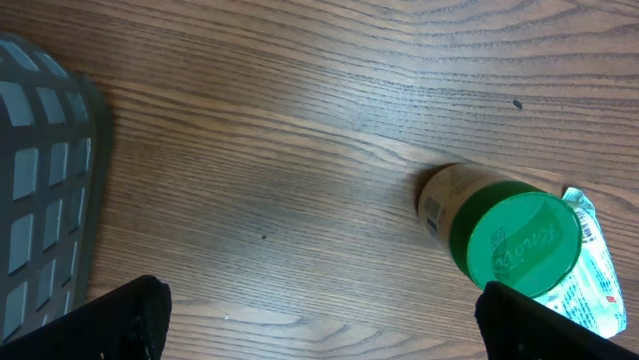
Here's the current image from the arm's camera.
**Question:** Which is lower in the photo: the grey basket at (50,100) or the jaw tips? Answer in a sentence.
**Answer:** The jaw tips are lower in the photo.

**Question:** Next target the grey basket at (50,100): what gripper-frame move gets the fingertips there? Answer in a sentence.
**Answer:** The hand-frame displacement from the fingertips to the grey basket is 132 millimetres to the left, 38 millimetres up and 88 millimetres forward.

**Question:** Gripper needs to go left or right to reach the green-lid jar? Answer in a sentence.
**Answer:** Measured against the claw, the green-lid jar lies right.

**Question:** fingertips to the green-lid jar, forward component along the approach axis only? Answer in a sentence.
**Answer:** Along the gripper's pointing direction, the green-lid jar lies ahead of the fingertips by 76 millimetres.

